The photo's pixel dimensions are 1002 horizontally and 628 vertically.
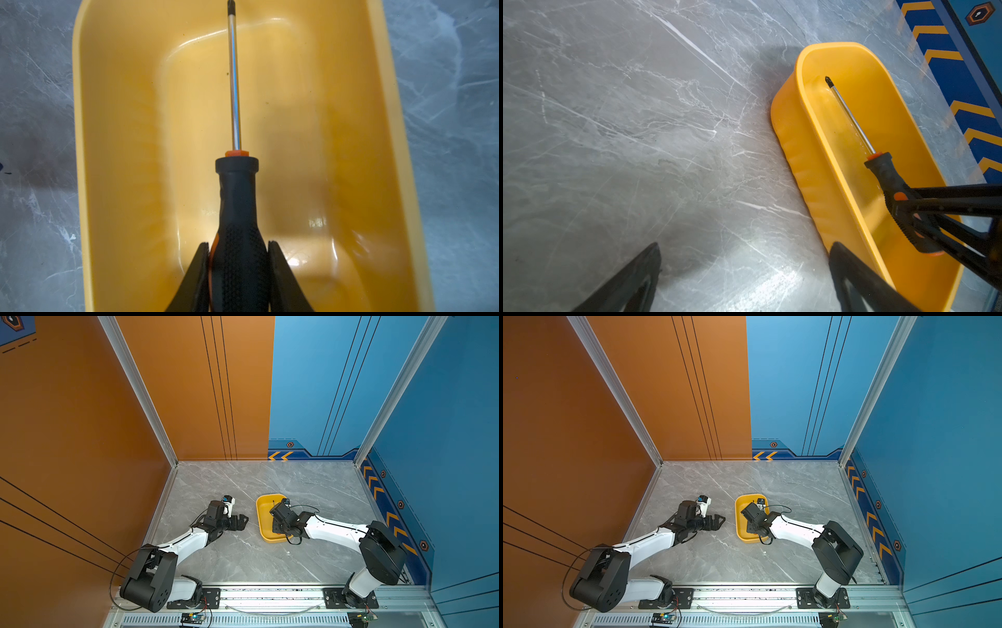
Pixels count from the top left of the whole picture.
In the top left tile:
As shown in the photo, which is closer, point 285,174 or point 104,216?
point 104,216

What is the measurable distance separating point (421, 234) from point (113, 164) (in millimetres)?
162

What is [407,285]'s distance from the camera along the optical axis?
0.228 feet

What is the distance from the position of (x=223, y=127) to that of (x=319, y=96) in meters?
0.08

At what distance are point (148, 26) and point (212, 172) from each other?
11.6 centimetres

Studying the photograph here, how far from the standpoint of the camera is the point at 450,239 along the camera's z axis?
118 mm

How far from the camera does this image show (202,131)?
15.4cm

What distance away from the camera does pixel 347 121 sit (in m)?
0.10

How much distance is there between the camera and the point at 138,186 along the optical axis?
0.431 ft

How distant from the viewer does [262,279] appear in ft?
0.26

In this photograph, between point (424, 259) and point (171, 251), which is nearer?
point (424, 259)

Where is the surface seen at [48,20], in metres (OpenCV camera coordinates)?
(-0.230, -0.145, 0.205)

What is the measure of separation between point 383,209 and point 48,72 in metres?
0.33

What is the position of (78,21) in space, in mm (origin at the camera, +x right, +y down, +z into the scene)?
(-100, -74, 105)

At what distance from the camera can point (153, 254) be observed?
13.5 centimetres

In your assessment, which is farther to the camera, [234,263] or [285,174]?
[285,174]

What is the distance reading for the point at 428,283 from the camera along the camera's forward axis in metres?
0.07
